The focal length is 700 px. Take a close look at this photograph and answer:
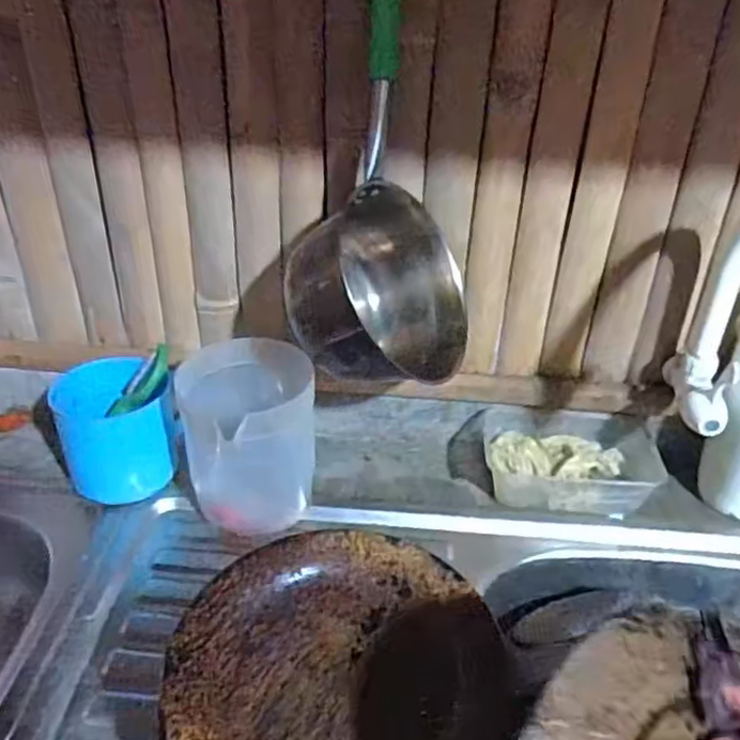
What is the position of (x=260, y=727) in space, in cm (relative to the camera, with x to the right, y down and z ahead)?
(-6.0, 19.6, 38.6)

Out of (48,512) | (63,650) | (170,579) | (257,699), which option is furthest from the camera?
(48,512)

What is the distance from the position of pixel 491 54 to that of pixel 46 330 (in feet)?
1.760

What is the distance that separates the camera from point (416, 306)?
68.8 centimetres

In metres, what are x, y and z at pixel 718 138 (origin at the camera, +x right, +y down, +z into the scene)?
(0.306, -0.204, 0.619)

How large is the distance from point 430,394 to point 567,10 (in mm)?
378

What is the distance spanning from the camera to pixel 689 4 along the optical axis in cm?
57.1

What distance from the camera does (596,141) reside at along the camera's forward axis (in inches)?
24.70

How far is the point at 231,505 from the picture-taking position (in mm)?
663

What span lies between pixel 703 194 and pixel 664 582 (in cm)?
37.3

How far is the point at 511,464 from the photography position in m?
0.729

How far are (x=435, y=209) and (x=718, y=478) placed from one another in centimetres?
39.3

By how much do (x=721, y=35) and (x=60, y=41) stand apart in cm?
55.9

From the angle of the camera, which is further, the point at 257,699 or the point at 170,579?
the point at 170,579

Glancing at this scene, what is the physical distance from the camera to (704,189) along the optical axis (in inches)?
25.23

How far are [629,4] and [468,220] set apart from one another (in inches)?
8.61

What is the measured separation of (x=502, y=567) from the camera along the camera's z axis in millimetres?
671

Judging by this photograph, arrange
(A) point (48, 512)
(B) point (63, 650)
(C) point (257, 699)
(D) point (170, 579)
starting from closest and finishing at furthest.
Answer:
(C) point (257, 699)
(B) point (63, 650)
(D) point (170, 579)
(A) point (48, 512)

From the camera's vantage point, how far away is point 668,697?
0.314 metres

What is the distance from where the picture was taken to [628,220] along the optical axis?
2.167 feet

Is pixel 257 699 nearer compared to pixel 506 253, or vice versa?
pixel 257 699

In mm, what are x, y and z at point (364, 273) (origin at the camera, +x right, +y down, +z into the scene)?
(-6, -94, 685)
